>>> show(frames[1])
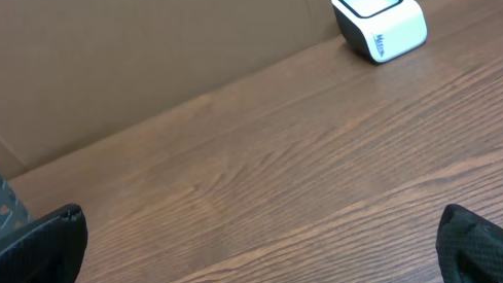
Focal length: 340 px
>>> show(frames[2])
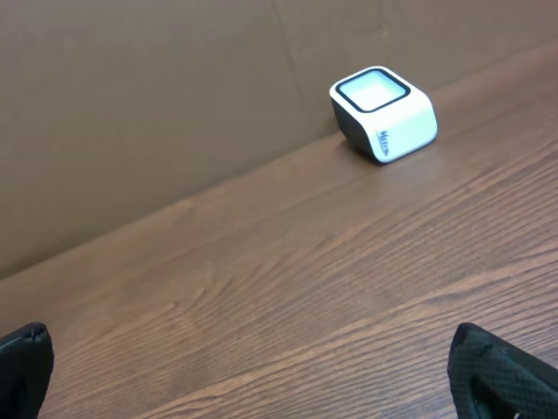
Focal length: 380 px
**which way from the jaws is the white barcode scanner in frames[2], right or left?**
right

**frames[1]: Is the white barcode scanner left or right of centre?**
right

